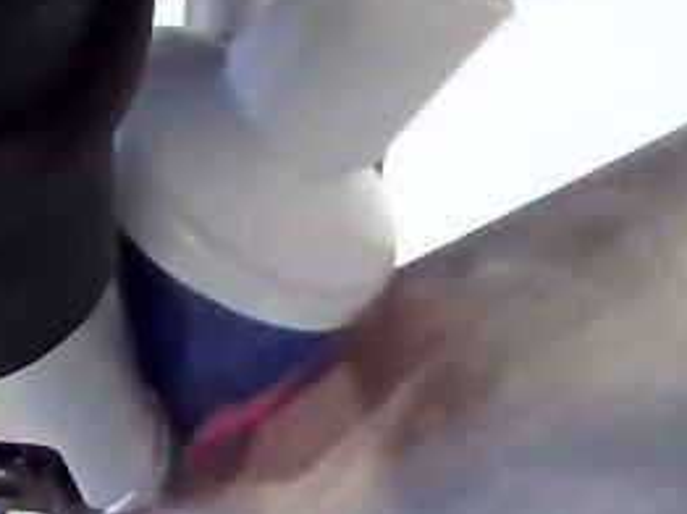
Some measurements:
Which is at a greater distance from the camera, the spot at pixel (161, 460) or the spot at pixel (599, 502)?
I'd go with the spot at pixel (161, 460).
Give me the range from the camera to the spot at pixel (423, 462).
86 millimetres from the camera.
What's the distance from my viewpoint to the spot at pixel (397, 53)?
I'd say 91 millimetres.
